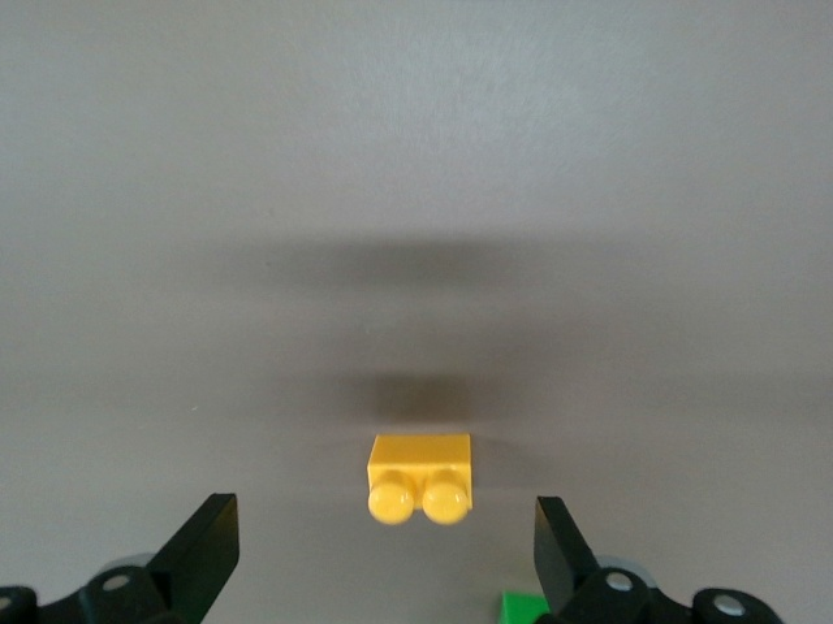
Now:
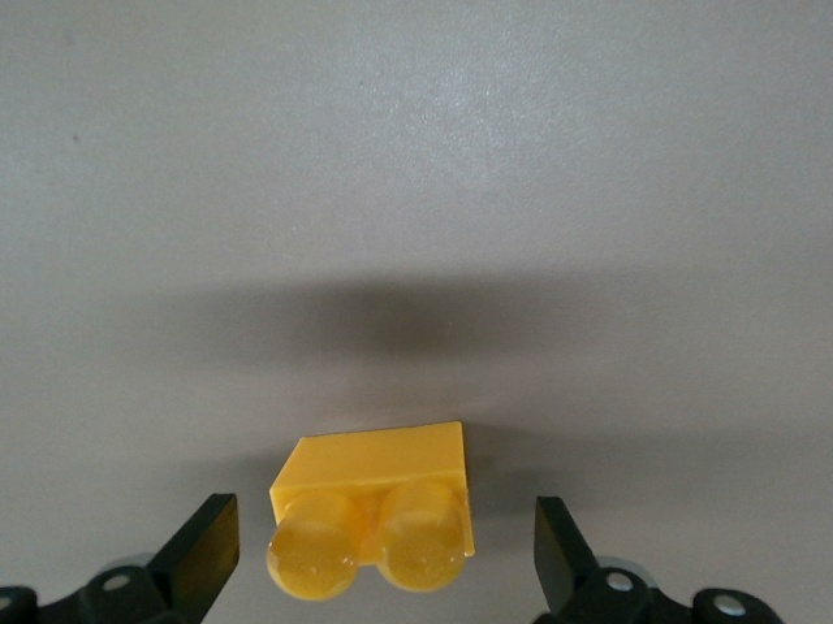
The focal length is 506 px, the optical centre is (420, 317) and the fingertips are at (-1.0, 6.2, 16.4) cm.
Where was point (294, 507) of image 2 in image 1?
[379, 476]
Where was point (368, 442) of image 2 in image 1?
[415, 442]
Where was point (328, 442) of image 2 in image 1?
[393, 440]
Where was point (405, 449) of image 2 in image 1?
[437, 448]
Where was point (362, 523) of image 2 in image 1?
[414, 488]
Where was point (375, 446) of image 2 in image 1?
[419, 445]
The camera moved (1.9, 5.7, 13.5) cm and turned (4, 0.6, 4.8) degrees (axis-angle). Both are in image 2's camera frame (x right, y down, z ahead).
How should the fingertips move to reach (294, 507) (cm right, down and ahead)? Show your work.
Match in image 1: (379, 476)
Lens distortion: small
With the camera's turn undone = (379, 476) rotated by (-4, -0.6, -4.8) degrees = (388, 519)
Shift in x = 388 - 294 = 94 px
Pixels from centre = 388 - 420 = -32 px
Depth = (focal length * move right - pixels from centre * move ahead) / shift = (506 * 1.9 - (-32) * 13.5) / 94 = (961.4 - (-432)) / 94 = 1393.4 / 94 = 14.8 cm
Right of the camera = (x - centre x) * depth / focal length = (294 - 420) * 14.8 / 506 = -3.7 cm
Down from the camera = (y - centre y) * depth / focal length = (507 - 317) * 14.8 / 506 = 5.6 cm
Offset = (right, down, depth) - fingertips = (-3.7, 5.6, 14.8) - (-1.0, 6.2, 16.4) = (-2.7, -0.6, -1.6) cm
Between the fingers? maybe
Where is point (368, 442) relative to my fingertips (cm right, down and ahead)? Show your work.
Match in image 1: (415, 442)
Lens distortion: small
With the camera's turn undone = (415, 442) rotated by (-4, -0.6, -4.8) degrees = (422, 480)
Shift in x = 422 - 368 = 54 px
Pixels from centre = 422 - 420 = 2 px
Depth = (focal length * move right - pixels from centre * move ahead) / shift = (506 * 1.9 - 2 * 13.5) / 54 = (961.4 - 27) / 54 = 934.4 / 54 = 17.3 cm
Right of the camera = (x - centre x) * depth / focal length = (368 - 420) * 17.3 / 506 = -1.8 cm
Down from the camera = (y - centre y) * depth / focal length = (442 - 317) * 17.3 / 506 = 4.3 cm
Offset = (right, down, depth) - fingertips = (-1.8, 4.3, 17.3) - (-1.0, 6.2, 16.4) = (-0.8, -1.9, 0.9) cm
Between the fingers? no
